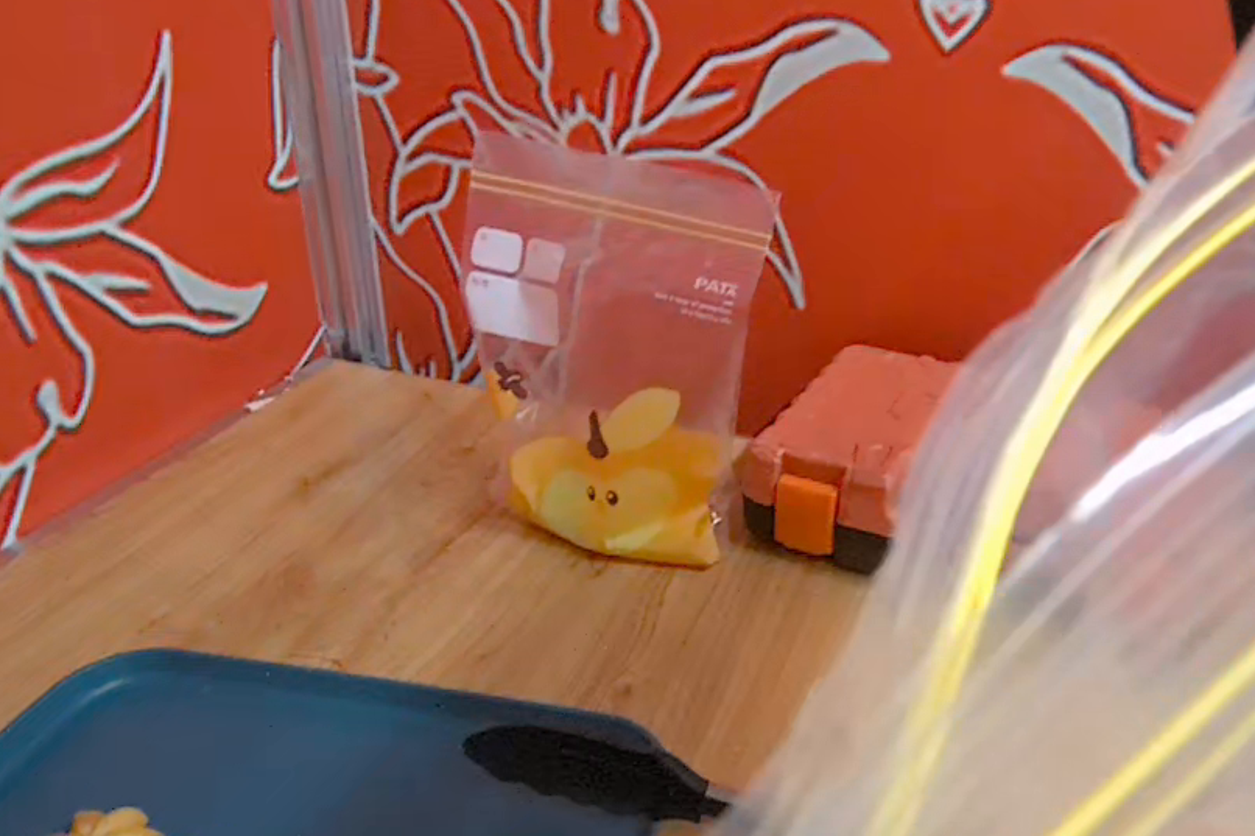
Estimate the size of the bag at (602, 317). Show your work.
Physical span: about 19.0 cm
Opposite edges: (565, 537), (629, 159)
Span in the image = sqrt((629 - 565)^2 + (537 - 159)^2) = 383 px
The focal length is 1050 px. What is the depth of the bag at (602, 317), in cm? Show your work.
Depth = focal length * physical span / span in the image = 1050 * 19.0 / 383 = 52.1 cm
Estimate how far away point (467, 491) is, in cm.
63.4
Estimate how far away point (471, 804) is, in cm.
42.1
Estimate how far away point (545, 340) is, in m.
0.561
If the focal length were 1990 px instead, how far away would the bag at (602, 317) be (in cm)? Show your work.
Depth = focal length * physical span / span in the image = 1990 * 19.0 / 383 = 98.7 cm
